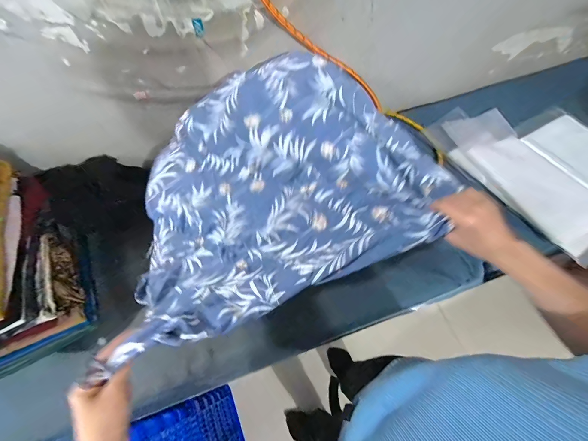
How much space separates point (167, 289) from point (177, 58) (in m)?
0.472

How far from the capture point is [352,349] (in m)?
1.265

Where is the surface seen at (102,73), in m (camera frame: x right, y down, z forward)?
(-0.389, -0.298, 0.530)

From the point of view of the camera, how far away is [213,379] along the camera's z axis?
1.868ft

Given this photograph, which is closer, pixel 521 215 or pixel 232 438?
pixel 521 215

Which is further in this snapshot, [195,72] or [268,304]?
[195,72]

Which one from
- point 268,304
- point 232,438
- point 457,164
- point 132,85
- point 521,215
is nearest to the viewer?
point 268,304

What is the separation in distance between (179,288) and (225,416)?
2.997 ft

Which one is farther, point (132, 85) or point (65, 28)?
point (132, 85)

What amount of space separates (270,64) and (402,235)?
17.25 inches

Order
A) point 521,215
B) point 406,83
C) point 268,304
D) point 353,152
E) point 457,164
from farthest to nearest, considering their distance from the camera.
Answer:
point 406,83
point 457,164
point 521,215
point 353,152
point 268,304

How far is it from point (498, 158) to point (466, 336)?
68.2 cm

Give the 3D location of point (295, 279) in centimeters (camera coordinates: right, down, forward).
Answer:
(0.3, 8.9, 39.6)

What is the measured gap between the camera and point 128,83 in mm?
558

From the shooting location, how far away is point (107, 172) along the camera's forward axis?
0.709 metres

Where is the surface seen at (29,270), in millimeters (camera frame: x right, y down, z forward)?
(-505, 96, 500)

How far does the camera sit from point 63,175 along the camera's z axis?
25.24 inches

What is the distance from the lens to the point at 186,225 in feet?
1.766

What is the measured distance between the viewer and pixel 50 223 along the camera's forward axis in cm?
61.2

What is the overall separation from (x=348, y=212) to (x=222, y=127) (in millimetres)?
299

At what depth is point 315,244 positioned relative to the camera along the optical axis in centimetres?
45.4

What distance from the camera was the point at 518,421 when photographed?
25.8 cm

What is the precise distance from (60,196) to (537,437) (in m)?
0.927
